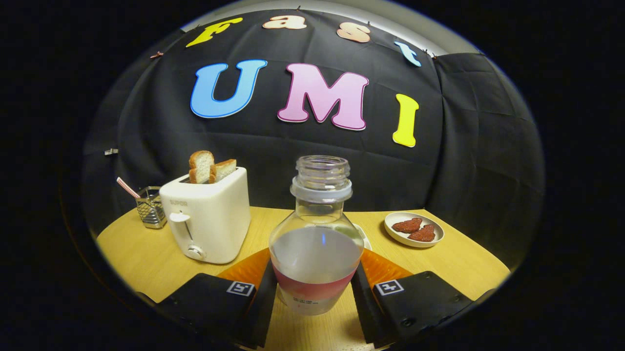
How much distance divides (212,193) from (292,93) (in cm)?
51.9

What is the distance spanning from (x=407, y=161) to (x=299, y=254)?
0.820 meters

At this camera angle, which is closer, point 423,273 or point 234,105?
point 423,273

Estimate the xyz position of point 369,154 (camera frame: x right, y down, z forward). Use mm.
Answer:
(227, -134, 654)

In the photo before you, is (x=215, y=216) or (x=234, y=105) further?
(x=234, y=105)

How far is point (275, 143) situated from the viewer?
55.0cm

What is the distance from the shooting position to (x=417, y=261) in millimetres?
274

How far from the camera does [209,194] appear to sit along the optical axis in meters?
0.184

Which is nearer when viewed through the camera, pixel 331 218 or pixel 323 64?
pixel 331 218

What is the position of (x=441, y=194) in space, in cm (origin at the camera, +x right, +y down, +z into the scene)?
(80.4, 9.5, 80.8)

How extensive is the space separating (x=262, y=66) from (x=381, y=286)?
76.2cm

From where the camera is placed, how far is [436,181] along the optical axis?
83.3 cm

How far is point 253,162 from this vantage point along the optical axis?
1.800 ft

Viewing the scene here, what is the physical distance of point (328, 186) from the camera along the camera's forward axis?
7.7 cm

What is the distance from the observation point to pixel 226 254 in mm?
217

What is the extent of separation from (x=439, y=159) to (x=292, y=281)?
3.629 ft

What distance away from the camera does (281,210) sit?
19.48 inches
